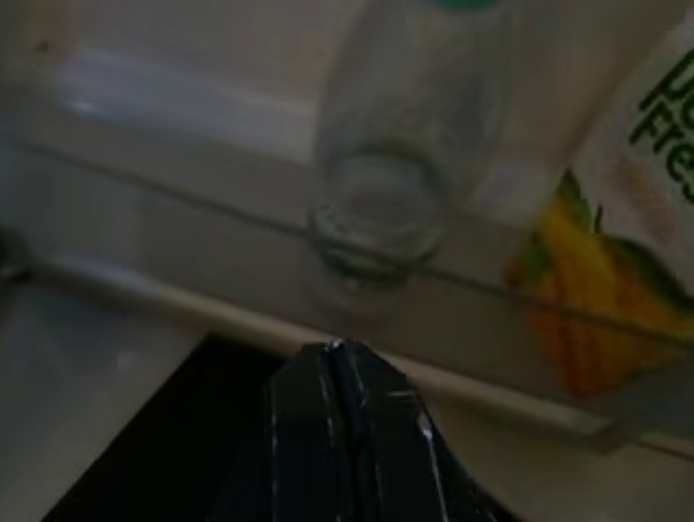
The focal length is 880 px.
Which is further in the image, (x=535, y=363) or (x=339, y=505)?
(x=535, y=363)

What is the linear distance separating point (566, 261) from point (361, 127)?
117 mm

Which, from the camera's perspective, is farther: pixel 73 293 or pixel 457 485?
pixel 73 293

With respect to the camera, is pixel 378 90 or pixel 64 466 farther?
pixel 64 466

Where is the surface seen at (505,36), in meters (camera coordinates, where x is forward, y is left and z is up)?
(0.260, -0.045, 0.065)

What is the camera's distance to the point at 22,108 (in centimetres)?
44.7

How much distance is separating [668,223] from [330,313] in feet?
0.523

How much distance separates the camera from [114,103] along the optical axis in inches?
17.84

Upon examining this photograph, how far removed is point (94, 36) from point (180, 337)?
34.3 centimetres

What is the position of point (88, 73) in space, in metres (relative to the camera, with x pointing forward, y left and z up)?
(0.454, 0.137, 0.099)

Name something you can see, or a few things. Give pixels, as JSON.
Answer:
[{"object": "clear green-capped bottle", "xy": [409, 95]}]

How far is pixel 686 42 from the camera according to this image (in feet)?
0.951

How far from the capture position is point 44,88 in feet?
1.488

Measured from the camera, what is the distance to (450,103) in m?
0.276

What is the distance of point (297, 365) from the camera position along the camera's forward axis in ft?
0.316

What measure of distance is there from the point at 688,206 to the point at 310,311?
17.8 cm

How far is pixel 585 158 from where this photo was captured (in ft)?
1.133

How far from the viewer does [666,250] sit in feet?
1.039
